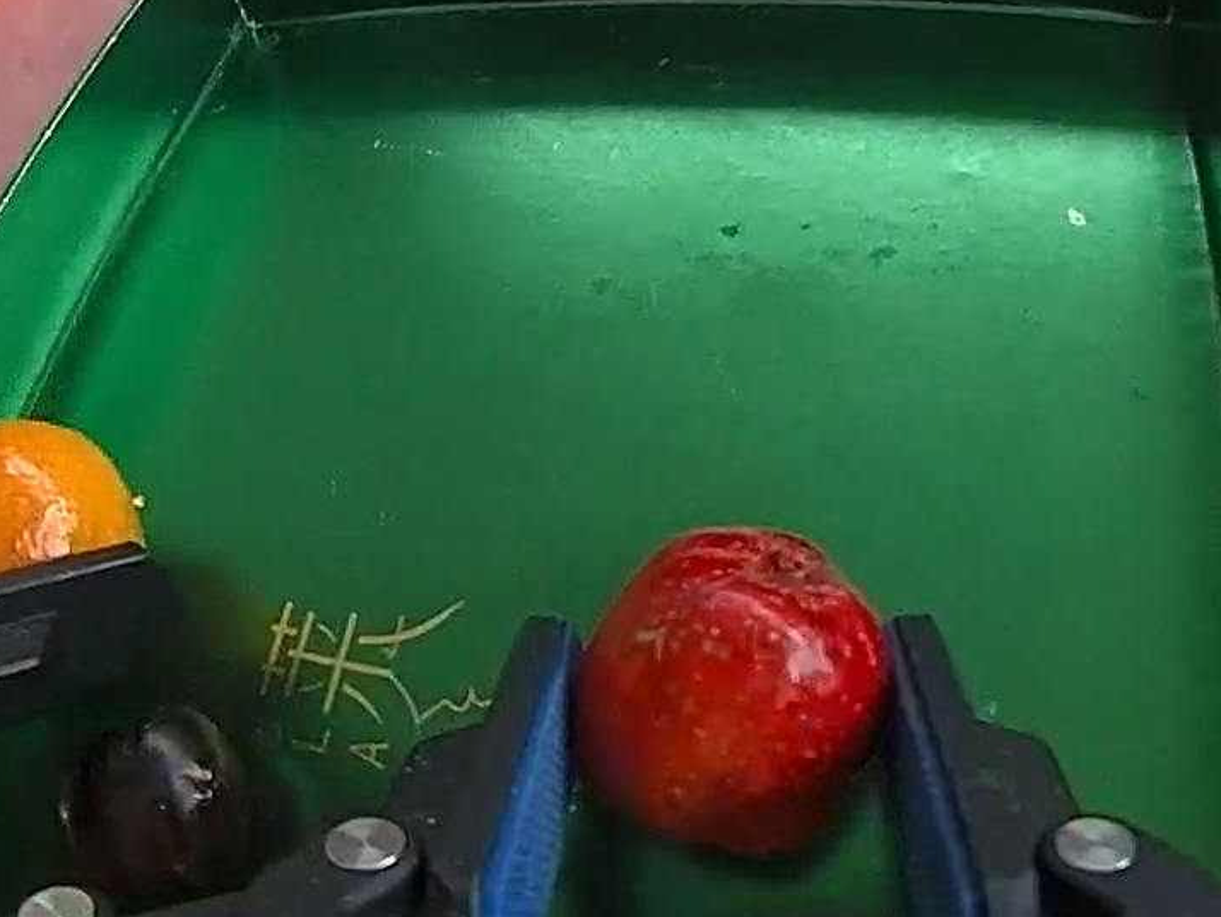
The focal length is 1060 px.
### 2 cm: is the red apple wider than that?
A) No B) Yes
B)

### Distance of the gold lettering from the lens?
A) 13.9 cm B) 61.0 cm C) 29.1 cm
A)

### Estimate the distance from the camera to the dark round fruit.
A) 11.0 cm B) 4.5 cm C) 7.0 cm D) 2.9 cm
A)

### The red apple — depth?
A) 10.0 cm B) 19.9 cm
A)

